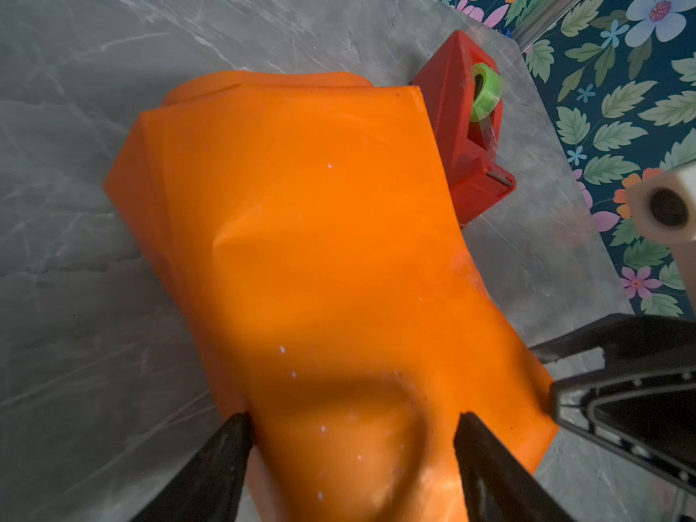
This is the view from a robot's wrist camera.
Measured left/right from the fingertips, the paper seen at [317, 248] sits 1.3 centimetres left.
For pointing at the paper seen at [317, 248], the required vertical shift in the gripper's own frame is up.
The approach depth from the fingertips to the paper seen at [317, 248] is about 3.5 centimetres.
